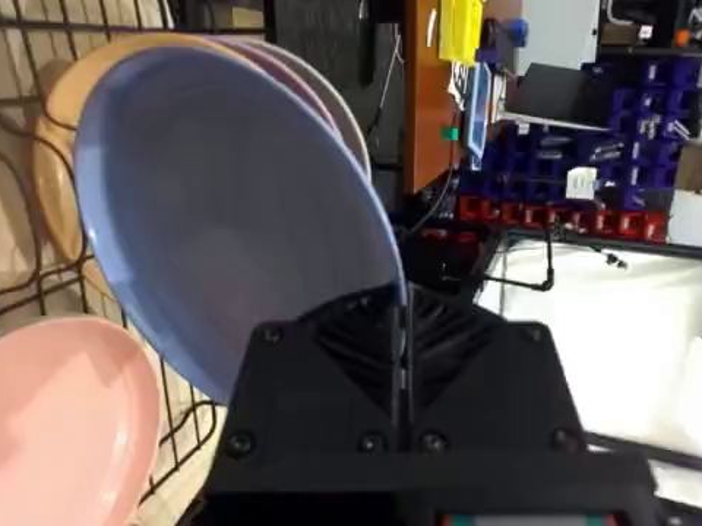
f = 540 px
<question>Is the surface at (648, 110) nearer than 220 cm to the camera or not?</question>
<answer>no</answer>
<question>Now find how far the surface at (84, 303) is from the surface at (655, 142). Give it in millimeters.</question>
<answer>The distance is about 3731 mm.</answer>
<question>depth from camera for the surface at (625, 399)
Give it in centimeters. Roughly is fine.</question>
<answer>Estimated at 232 cm.</answer>
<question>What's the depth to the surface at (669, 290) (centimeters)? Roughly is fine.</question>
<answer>210 cm.</answer>
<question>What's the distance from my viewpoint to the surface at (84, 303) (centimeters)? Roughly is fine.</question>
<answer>It's about 37 cm away.</answer>
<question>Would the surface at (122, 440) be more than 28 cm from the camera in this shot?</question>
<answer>yes</answer>
